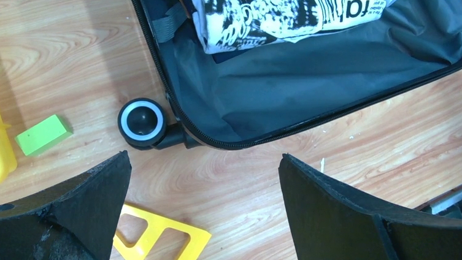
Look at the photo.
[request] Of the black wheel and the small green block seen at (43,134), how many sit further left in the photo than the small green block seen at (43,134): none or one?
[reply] none
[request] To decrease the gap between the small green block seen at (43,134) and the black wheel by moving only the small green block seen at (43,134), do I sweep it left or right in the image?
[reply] right
